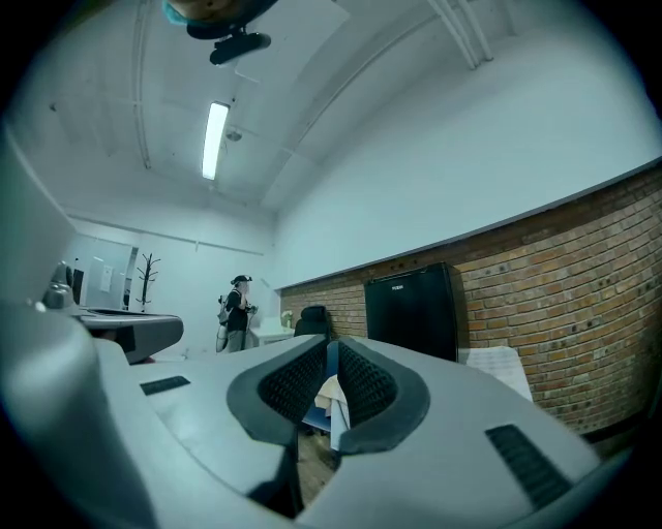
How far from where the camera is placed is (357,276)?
1473 millimetres

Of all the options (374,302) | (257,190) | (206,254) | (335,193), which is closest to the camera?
(374,302)

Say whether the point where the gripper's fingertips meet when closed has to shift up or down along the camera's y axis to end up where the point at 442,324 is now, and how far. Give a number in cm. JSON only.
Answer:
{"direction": "down", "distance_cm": 20.4}

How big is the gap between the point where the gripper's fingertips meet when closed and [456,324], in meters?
0.643

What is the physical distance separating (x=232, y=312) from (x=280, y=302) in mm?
1010

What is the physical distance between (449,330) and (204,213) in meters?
3.645

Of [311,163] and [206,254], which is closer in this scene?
[311,163]

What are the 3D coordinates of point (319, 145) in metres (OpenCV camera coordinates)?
(-0.186, -1.556, 1.873)

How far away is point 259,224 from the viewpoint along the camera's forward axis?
309.0 cm

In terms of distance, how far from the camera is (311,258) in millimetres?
1930

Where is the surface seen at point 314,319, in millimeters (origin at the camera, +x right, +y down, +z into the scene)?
(-192, 671, 1627)

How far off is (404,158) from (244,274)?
2.964 m

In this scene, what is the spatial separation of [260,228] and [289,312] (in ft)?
6.064

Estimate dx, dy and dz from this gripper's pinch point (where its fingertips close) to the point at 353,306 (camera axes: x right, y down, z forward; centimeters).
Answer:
(20.5, 41.1, 135.2)

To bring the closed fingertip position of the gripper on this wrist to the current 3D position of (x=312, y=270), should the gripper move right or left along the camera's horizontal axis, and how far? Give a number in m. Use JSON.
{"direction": "left", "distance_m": 0.232}

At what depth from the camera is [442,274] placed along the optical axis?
0.525 meters

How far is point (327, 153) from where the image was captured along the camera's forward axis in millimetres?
2014

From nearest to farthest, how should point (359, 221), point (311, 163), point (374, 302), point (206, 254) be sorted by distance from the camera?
point (374, 302), point (359, 221), point (311, 163), point (206, 254)

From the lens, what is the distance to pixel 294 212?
8.472ft

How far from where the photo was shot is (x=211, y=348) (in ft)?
6.431

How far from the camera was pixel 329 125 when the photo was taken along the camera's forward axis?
1601 millimetres

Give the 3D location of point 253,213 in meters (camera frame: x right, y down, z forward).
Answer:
(-1.682, -0.961, 3.073)

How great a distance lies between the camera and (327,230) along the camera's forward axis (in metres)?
1.760

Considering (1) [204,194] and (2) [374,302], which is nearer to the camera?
(2) [374,302]

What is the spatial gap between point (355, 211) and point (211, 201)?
9.529 ft

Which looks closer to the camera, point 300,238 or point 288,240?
point 300,238

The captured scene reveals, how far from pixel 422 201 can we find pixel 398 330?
83.7 centimetres
